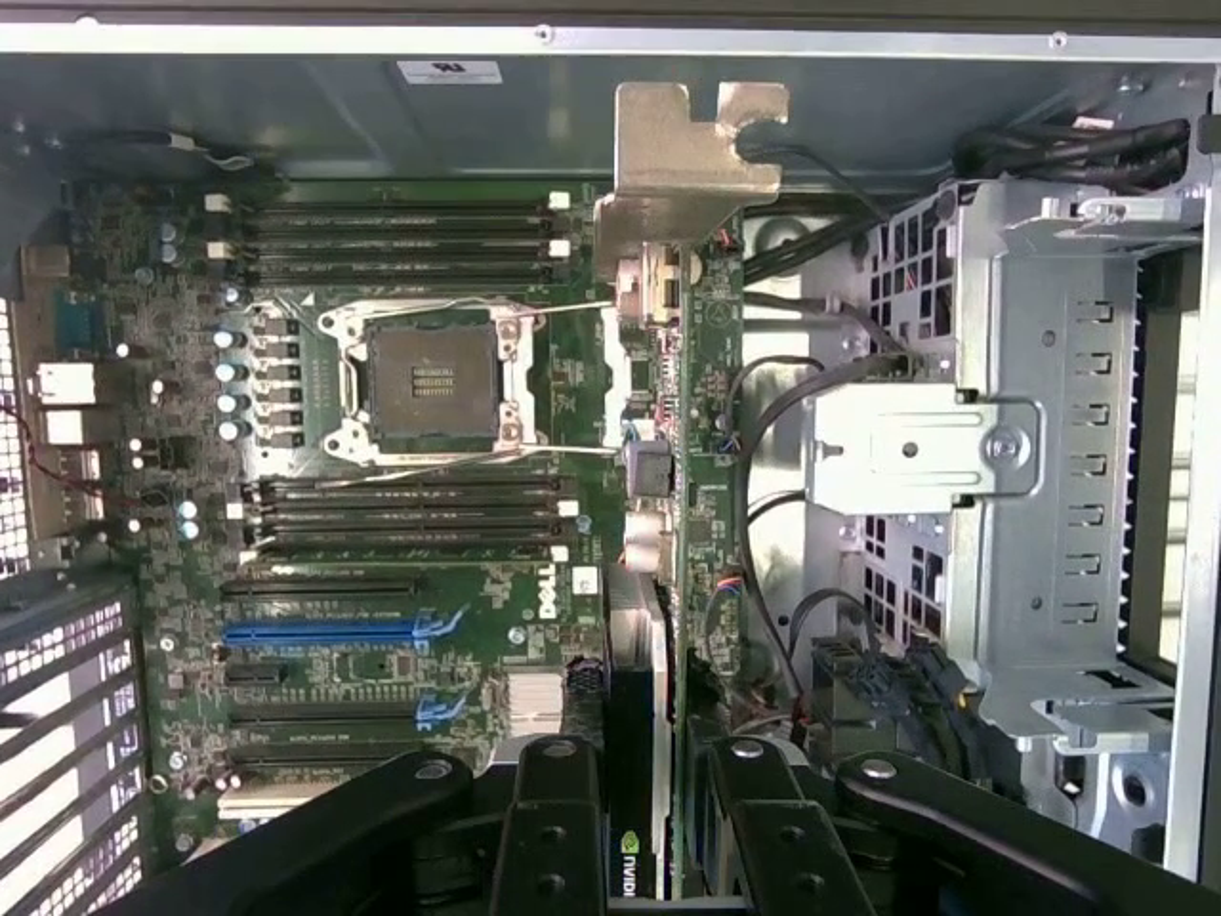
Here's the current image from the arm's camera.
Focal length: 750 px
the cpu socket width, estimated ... 0.085 m
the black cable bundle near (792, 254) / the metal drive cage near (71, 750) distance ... 0.381 m
